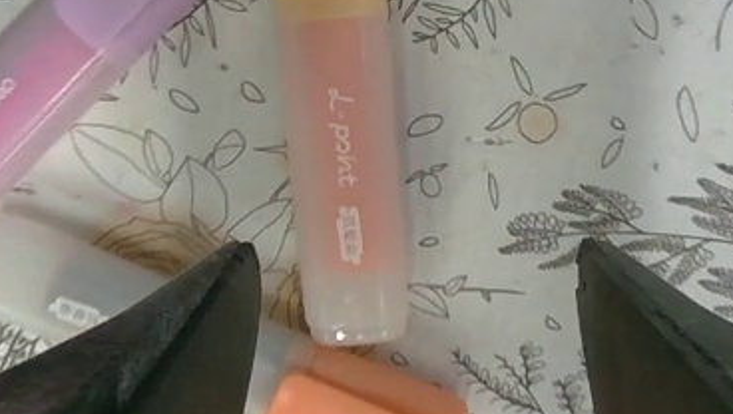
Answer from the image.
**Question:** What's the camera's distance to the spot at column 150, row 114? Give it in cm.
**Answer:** 19.7

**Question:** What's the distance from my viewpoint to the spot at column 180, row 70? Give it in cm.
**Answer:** 19.4

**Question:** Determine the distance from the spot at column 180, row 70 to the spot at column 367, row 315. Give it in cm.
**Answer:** 6.9

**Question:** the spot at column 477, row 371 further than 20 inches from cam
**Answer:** no

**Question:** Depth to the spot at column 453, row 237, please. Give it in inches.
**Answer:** 7.9

